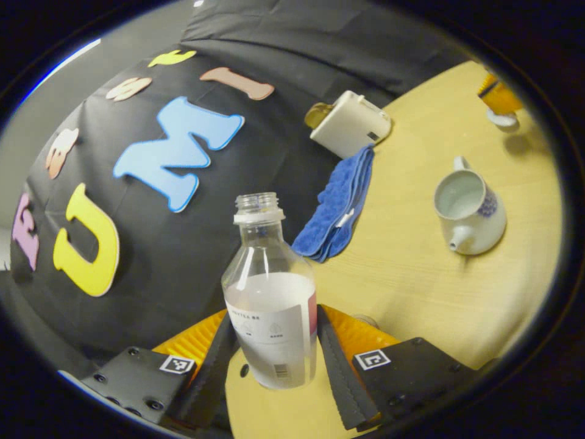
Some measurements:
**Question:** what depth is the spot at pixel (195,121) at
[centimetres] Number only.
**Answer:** 48.2

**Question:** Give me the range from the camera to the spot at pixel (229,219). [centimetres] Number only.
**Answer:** 50.5

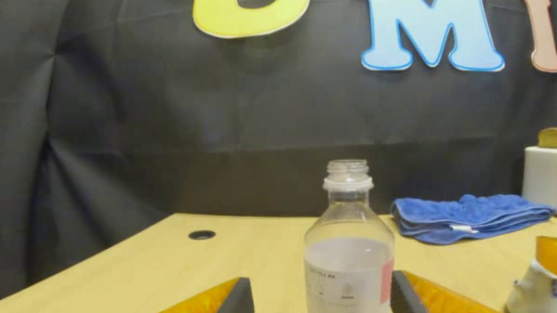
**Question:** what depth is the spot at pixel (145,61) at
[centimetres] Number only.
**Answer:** 68.4

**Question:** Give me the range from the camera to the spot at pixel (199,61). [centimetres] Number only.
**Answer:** 66.9

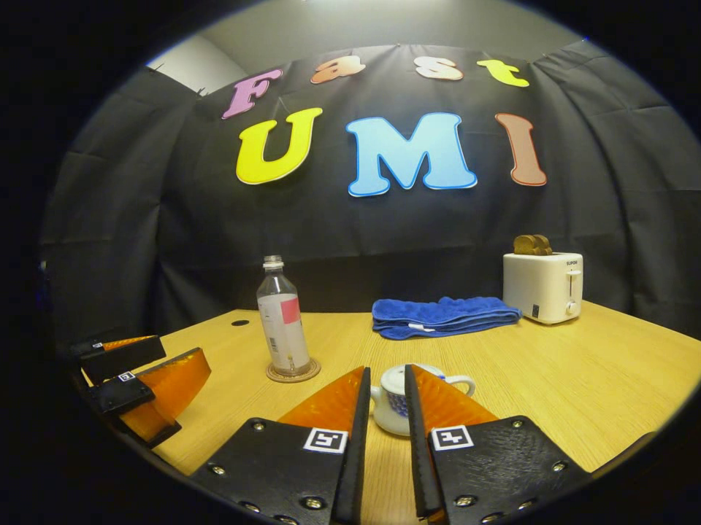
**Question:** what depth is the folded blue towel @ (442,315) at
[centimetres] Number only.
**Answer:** 48.8

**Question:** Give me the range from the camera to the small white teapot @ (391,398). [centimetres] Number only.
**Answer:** 16.3

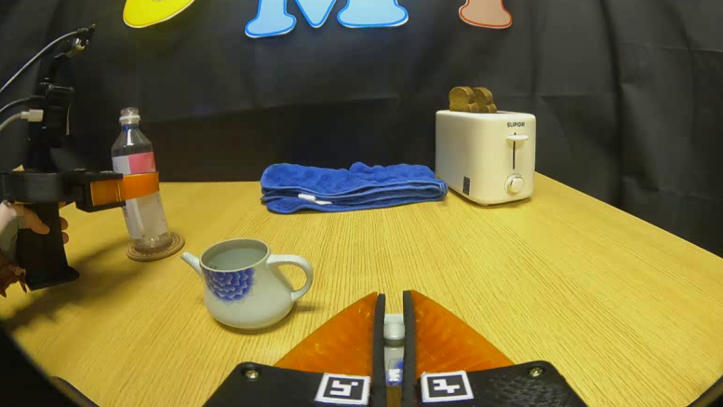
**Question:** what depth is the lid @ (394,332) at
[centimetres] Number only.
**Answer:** 11.0

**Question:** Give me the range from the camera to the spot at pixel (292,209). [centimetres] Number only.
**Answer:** 49.6

